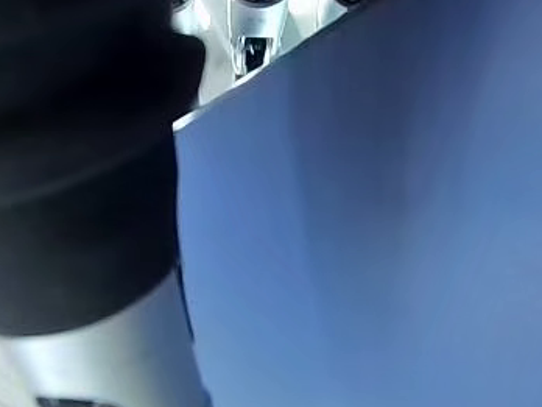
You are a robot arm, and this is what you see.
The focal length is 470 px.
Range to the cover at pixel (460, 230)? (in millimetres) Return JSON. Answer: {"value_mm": 91}
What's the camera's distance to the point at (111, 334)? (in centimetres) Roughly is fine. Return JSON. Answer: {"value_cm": 6}
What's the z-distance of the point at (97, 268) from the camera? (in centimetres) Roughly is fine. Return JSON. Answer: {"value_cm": 6}
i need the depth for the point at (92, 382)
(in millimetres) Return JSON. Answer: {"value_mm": 66}
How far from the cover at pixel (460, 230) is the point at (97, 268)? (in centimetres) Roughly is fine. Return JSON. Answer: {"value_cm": 6}
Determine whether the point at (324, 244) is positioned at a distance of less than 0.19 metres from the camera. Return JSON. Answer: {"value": true}
